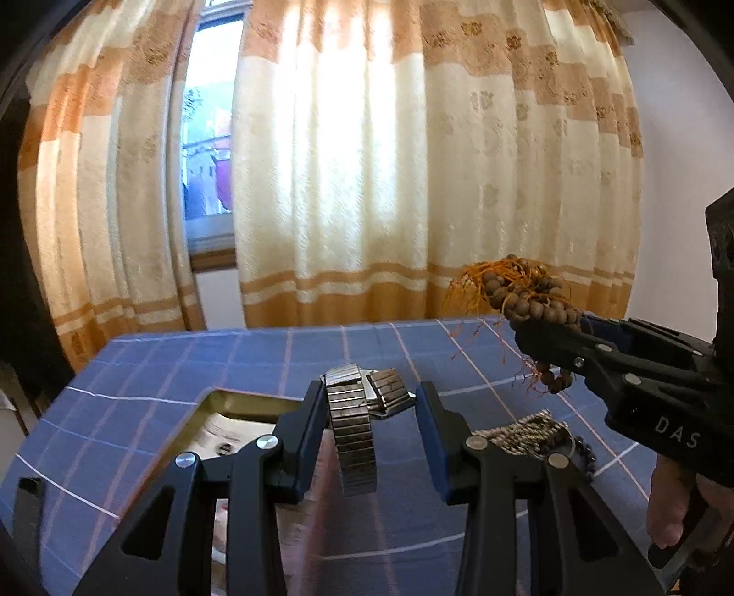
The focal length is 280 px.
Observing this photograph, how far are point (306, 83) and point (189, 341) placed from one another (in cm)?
68.3

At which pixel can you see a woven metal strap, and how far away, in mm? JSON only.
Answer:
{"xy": [523, 436], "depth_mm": 243}

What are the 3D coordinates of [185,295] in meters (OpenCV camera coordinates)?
(-0.570, -0.065, 0.737)

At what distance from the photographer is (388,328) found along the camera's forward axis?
494mm

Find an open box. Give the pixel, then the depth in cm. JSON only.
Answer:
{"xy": [230, 413], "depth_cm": 28.5}

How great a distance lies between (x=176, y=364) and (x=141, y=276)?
449 millimetres

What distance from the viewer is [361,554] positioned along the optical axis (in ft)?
0.511

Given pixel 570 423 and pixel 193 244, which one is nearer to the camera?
pixel 570 423

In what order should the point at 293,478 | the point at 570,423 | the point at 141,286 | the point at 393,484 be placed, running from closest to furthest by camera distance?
the point at 293,478
the point at 393,484
the point at 570,423
the point at 141,286

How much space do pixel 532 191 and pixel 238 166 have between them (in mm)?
960

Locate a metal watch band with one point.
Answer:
[353, 436]

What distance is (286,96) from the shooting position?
56.5cm

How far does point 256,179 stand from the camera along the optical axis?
0.649 meters

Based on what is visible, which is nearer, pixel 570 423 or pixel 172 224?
pixel 570 423

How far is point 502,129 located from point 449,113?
0.184m

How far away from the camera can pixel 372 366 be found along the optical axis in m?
0.396

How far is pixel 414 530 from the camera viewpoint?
0.175 m

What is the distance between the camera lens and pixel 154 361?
0.373 m

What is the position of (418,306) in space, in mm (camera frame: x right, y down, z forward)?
(151, -33, 874)

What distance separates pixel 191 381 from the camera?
1.104ft
